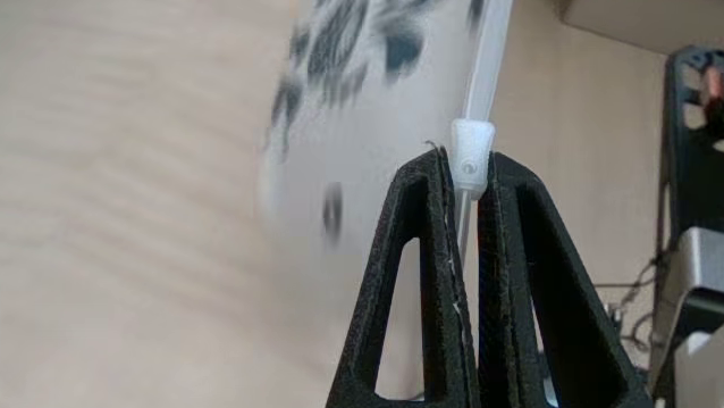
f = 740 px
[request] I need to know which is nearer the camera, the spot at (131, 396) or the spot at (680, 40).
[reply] the spot at (131, 396)
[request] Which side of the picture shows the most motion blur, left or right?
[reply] The left side is the more blurred one.
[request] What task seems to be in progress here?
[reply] Pulling a zip-style slider along a bag's edge
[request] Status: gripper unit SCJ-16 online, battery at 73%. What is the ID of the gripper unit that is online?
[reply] SCJ-16
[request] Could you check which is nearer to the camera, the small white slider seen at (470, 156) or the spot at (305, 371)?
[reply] the small white slider seen at (470, 156)
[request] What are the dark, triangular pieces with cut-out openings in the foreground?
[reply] They are the two fingers of a gripper.
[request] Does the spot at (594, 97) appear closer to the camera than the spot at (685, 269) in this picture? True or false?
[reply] false
